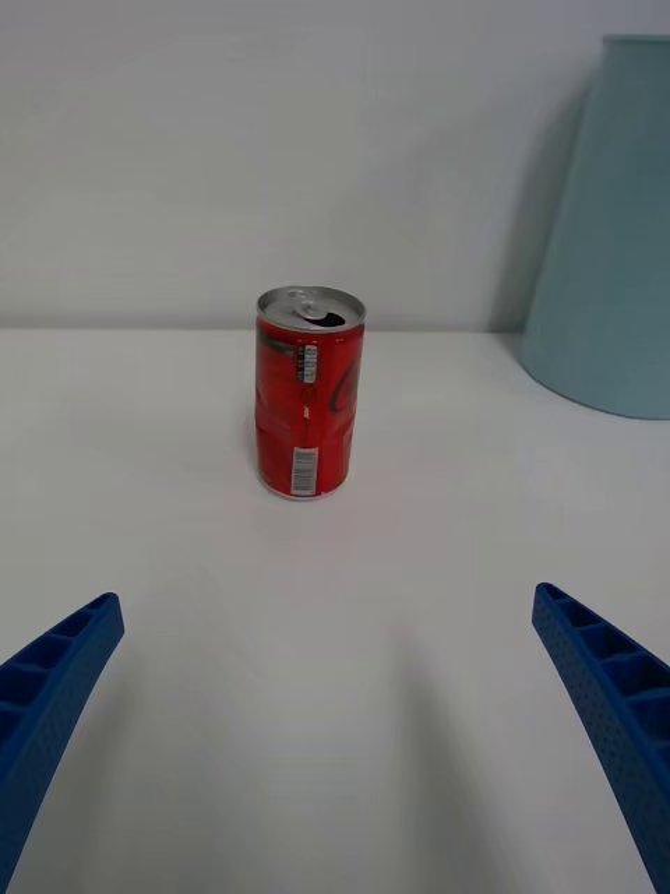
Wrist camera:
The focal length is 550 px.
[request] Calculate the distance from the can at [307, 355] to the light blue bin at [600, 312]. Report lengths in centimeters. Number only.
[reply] 24.0
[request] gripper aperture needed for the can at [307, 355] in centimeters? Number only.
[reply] 5.0
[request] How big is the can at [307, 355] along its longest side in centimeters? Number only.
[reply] 11.0
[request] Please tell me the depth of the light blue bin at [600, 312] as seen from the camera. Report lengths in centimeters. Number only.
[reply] 37.5
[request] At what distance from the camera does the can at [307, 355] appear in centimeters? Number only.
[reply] 24.7
